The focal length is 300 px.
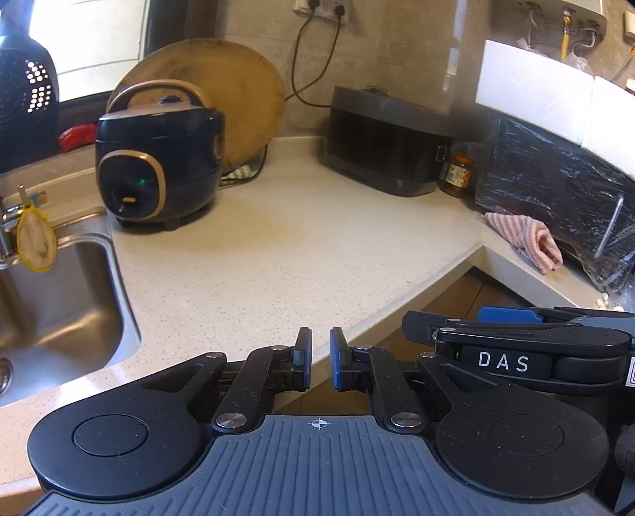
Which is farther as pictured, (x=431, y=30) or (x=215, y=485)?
(x=431, y=30)

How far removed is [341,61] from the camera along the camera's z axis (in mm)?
806

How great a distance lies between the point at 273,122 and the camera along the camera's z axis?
2.041 ft

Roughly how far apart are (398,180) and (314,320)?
1.594 ft

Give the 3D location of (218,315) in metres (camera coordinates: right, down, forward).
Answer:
(-0.112, 0.059, 0.300)

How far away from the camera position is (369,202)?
633 millimetres

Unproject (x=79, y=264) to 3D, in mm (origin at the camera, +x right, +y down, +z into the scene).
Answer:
(-450, 8, 411)

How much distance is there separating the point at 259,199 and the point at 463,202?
0.559 meters

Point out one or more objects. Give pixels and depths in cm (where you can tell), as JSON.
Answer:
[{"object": "grey cooker", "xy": [389, 139], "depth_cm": 64.1}, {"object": "pink striped cloth", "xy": [528, 238], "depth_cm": 50.9}, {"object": "jar", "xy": [458, 174], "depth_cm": 75.1}, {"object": "dark rice cooker", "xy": [159, 170], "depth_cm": 33.8}, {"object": "steel sink", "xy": [52, 309]}, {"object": "round wooden board", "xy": [222, 99], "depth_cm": 55.3}]

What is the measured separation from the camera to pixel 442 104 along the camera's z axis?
2.584ft

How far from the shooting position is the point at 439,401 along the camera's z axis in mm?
71

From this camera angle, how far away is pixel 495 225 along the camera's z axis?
618mm

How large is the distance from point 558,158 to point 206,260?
0.714 meters

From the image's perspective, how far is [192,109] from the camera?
1.125 feet

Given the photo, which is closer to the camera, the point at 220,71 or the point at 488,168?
the point at 220,71

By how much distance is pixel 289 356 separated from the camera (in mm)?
104

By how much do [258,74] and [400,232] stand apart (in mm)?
477

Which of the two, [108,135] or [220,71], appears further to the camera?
[220,71]
